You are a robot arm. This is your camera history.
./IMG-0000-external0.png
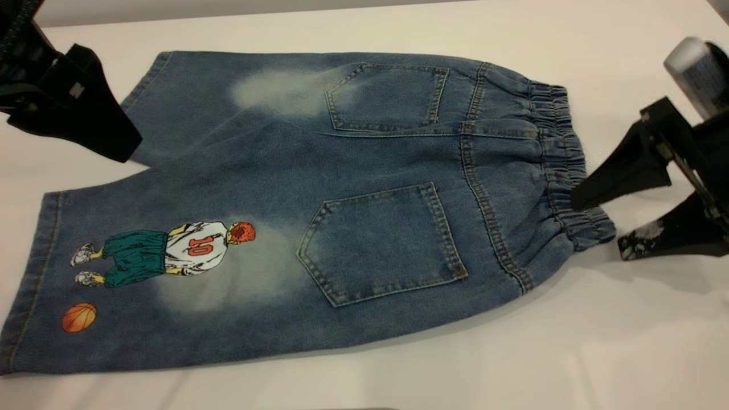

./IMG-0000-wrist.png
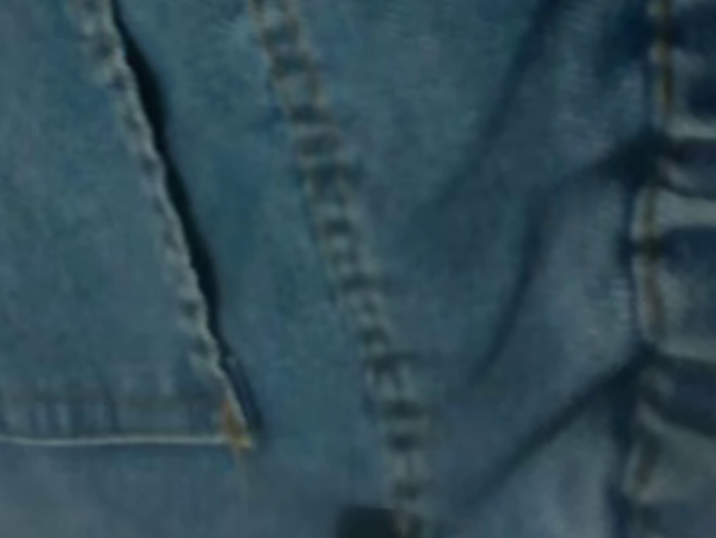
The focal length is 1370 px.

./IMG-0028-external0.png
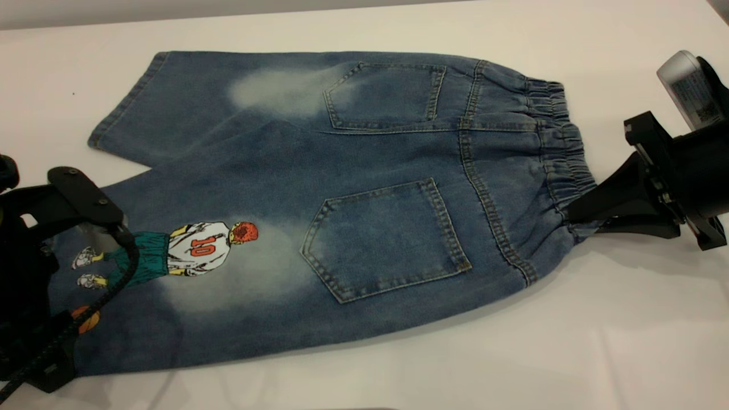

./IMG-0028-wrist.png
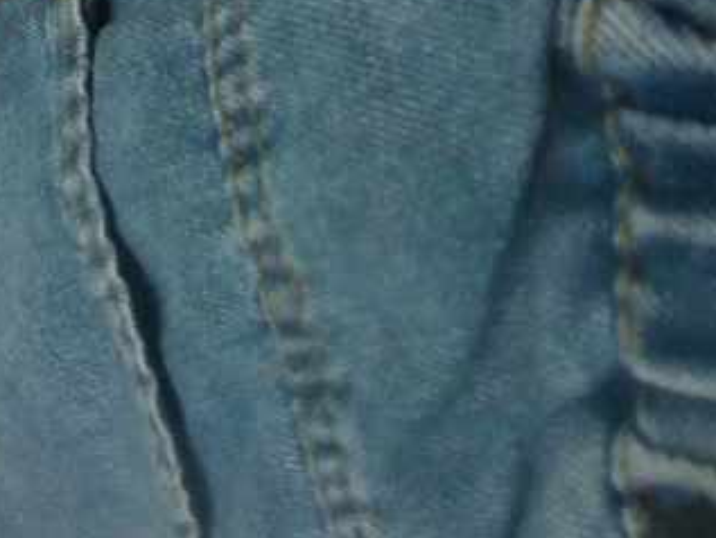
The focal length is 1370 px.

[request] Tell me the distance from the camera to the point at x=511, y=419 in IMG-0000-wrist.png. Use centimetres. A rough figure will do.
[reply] 19
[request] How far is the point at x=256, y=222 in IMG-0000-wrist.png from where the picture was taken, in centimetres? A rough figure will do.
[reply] 21
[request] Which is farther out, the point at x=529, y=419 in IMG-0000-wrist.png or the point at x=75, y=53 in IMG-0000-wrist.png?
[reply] point at x=75, y=53 in IMG-0000-wrist.png
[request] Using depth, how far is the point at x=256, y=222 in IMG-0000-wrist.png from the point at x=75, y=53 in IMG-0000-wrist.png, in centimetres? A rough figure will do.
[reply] 5
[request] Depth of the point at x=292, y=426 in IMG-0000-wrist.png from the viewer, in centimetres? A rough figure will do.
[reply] 22
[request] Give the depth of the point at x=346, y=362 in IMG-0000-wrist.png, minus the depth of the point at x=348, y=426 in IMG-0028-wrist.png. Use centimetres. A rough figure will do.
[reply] 3
